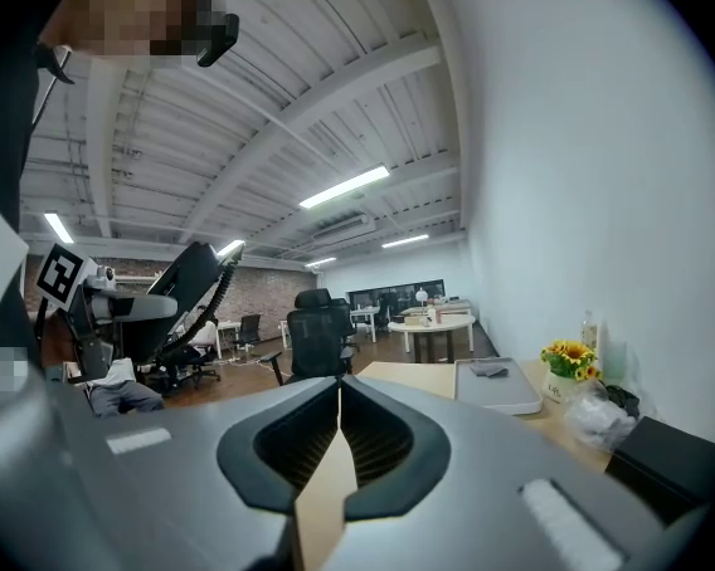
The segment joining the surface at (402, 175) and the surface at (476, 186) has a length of 108 centimetres.
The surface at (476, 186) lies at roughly 220 centimetres from the camera.
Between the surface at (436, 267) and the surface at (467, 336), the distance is 196 centimetres.
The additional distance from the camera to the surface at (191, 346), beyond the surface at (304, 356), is 63 centimetres.
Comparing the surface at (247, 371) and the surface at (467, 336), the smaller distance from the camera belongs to the surface at (247, 371).
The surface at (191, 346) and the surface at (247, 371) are 110 centimetres apart.
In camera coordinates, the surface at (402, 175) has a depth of 265 centimetres.
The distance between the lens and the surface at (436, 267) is 478 centimetres.
